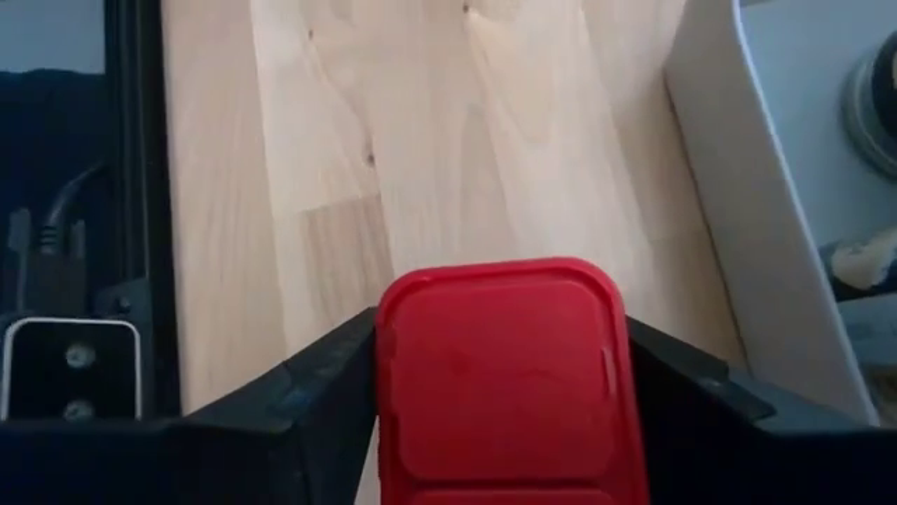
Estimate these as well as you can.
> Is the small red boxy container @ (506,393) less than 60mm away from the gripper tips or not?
Yes
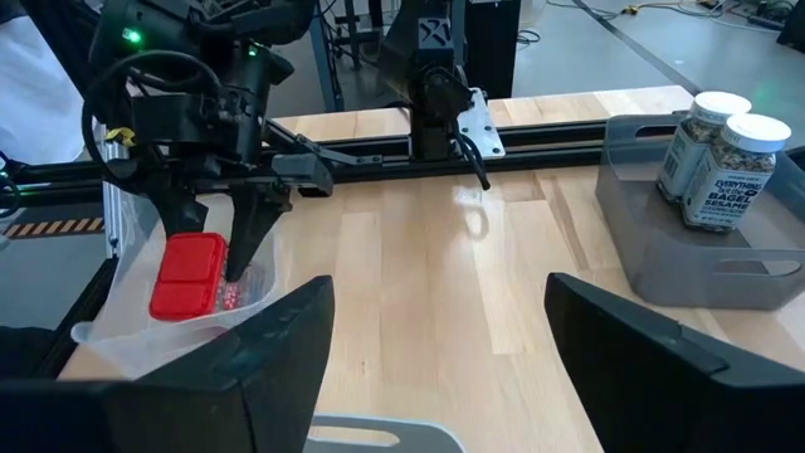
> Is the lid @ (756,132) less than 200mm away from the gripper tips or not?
No
